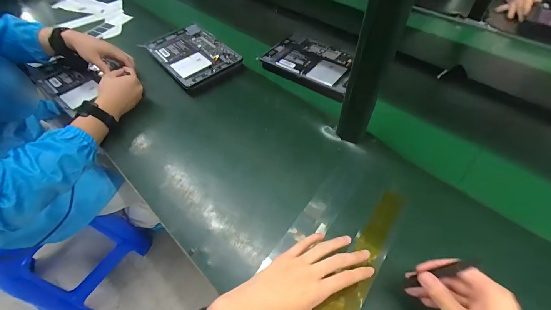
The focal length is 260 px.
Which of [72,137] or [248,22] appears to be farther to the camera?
[248,22]

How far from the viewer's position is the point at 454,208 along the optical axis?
1.405 ft

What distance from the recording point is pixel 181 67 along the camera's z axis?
2.204 feet

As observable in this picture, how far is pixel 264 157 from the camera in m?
0.522

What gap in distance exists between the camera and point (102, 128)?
547mm

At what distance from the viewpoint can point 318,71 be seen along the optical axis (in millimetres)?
651

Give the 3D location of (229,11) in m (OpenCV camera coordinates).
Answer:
(-0.191, -0.594, 1.097)

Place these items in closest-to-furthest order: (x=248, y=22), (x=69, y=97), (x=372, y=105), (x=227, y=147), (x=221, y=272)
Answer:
1. (x=221, y=272)
2. (x=372, y=105)
3. (x=227, y=147)
4. (x=69, y=97)
5. (x=248, y=22)

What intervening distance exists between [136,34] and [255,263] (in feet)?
2.646

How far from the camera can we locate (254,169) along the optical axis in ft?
1.667

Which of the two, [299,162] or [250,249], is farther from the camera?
[299,162]

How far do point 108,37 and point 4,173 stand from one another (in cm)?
55.8

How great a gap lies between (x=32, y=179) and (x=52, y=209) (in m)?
0.140

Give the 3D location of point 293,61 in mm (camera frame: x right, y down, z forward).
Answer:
(46, -241, 684)

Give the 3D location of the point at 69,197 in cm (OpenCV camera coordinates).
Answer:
(-45.6, 9.4, 58.5)

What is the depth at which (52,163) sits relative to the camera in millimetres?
466

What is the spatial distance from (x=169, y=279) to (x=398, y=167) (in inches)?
38.01

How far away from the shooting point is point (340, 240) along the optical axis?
363 mm

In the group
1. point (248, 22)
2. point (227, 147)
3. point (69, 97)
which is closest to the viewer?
point (227, 147)

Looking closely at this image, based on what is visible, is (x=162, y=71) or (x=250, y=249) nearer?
(x=250, y=249)

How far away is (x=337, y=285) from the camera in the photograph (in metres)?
0.321

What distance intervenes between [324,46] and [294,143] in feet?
1.127

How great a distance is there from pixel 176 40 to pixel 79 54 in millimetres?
235
